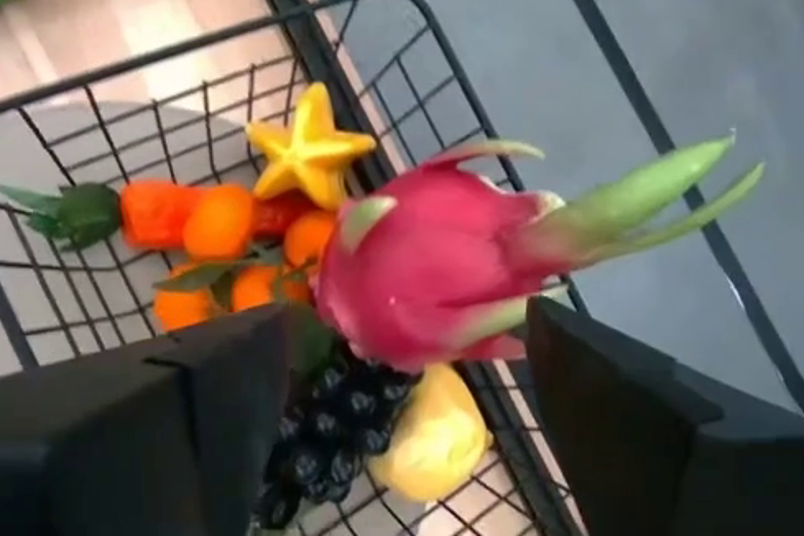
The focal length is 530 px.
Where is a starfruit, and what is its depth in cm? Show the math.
Location: (306, 145)
Endpoints: (259, 198), (336, 126)
Size in the image = sqrt((336 - 259)**2 + (198 - 126)**2) = 105 px
Physical size ~ 5.2 cm
Depth = focal length * physical size / size in the image = 530 * 5.2 / 105 = 26.2 cm
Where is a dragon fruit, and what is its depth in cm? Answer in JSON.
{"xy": [438, 265], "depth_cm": 17.2}
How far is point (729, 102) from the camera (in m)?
1.521
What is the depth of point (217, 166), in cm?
34.8
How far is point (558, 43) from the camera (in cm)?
138.0
